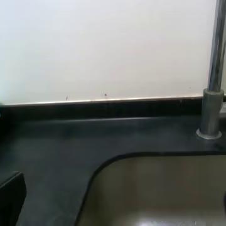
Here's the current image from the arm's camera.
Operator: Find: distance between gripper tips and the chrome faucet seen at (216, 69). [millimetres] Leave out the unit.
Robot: 342
